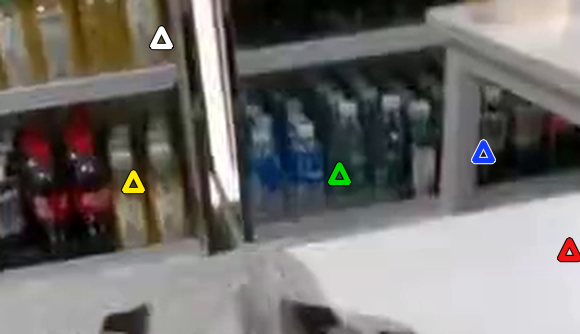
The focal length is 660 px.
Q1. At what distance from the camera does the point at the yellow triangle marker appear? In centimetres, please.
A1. 114.8 centimetres

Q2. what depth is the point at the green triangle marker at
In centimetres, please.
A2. 124.2 centimetres

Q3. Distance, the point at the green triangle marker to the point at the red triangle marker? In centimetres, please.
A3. 84.2 centimetres

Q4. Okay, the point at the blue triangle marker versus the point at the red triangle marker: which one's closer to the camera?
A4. the point at the red triangle marker

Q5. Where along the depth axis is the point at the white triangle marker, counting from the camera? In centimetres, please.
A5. 108.7 centimetres

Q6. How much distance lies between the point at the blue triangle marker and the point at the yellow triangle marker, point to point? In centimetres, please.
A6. 65.4 centimetres

